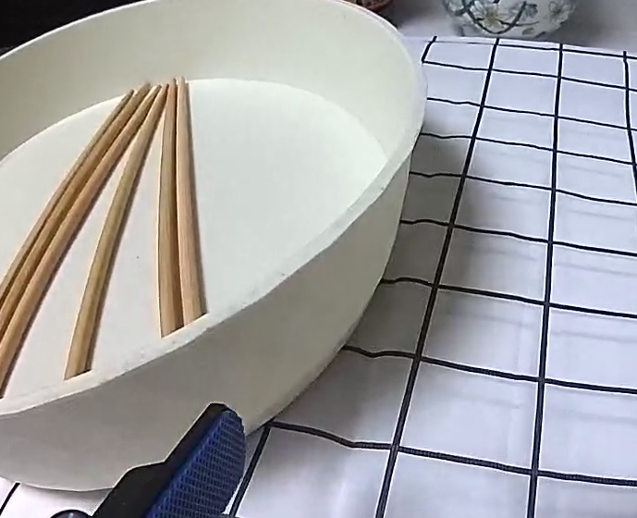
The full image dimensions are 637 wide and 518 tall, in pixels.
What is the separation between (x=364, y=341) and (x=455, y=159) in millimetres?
129

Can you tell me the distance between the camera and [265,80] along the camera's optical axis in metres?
0.331

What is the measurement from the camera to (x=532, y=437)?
17.6 cm

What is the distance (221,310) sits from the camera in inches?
5.10

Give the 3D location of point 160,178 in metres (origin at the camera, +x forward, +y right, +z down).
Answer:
(0.265, -0.077, -0.038)

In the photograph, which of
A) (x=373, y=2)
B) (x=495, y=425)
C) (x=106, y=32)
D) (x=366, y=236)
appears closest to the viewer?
(x=366, y=236)

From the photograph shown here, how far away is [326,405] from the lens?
7.74 inches

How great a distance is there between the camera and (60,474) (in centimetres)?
14.9

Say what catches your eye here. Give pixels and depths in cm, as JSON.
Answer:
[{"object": "bowl", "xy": [325, 317], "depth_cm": 16.8}]

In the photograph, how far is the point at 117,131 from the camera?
12.20 inches

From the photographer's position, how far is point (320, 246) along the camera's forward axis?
0.141 m

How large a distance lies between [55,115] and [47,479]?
0.832ft

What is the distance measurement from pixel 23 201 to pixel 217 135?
11.5cm

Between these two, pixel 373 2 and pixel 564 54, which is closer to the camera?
pixel 564 54

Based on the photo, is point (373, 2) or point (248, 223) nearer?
point (248, 223)

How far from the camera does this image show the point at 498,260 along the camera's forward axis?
0.783 feet

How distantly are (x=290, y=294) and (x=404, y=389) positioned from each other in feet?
0.251

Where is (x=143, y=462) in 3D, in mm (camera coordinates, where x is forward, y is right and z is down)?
(156, -55, 59)
